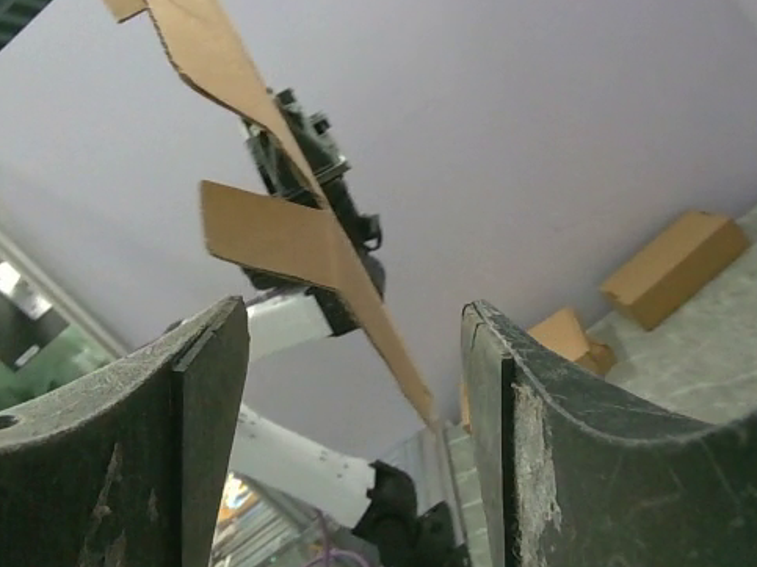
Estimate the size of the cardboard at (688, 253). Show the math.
Real size ≈ 19.0 cm
Opposite edges: (620, 311), (729, 220)
Size in pixels = √((729 − 620)² + (311 − 220)²) = 142 px
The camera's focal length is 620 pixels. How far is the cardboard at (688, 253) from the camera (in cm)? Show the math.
Depth = focal length × real size / size in pixels = 620 × 19.0 / 142 = 83.0 cm
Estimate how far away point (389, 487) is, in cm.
70.3
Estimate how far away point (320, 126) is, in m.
0.571
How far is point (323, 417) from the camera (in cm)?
103.4
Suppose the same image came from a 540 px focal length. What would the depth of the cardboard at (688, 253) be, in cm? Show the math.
Depth = focal length × real size / size in pixels = 540 × 19.0 / 142 = 72.3 cm
